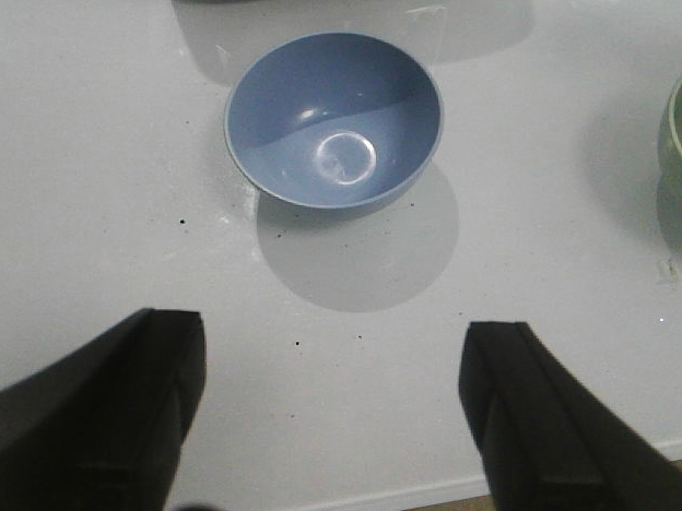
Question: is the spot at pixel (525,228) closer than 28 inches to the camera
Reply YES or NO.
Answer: YES

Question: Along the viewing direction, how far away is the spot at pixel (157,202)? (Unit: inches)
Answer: 14.6 inches

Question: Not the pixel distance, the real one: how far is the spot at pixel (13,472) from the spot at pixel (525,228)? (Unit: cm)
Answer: 32.7 centimeters

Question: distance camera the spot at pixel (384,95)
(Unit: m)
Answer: 0.368 meters

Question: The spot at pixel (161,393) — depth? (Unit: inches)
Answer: 3.4 inches

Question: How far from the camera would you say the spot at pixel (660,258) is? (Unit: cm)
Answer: 33.6 centimeters

